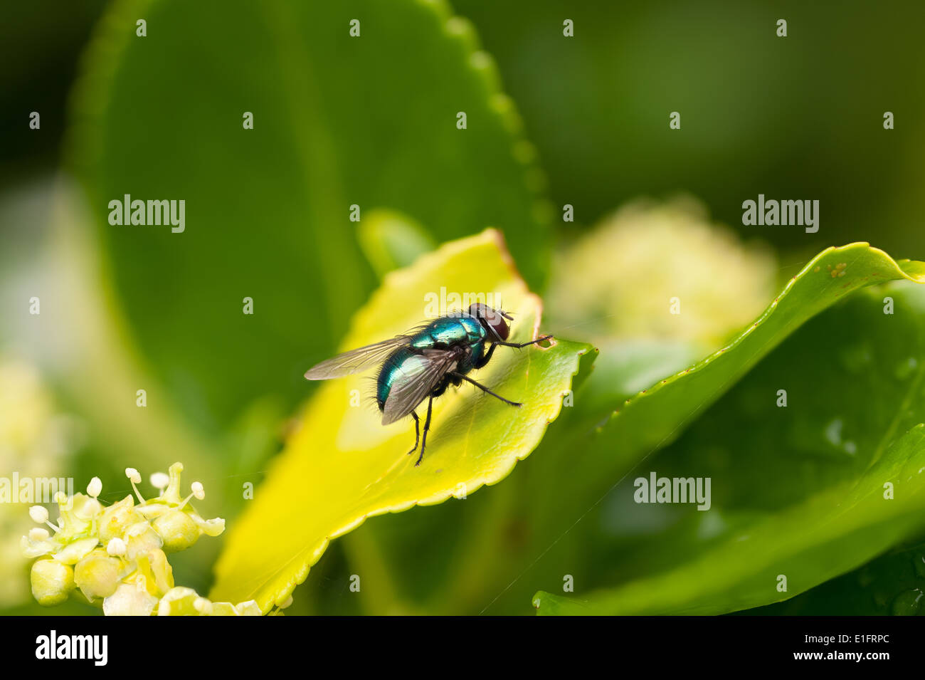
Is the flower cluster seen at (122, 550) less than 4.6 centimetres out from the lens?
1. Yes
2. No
2.

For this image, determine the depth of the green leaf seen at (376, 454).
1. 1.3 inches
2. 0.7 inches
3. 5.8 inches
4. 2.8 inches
4.

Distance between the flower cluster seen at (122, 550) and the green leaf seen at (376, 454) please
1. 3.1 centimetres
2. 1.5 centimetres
2.

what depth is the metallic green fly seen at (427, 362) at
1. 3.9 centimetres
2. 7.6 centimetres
2.

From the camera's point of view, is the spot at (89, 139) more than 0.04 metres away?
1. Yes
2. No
1.

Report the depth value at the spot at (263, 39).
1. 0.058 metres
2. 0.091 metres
2.

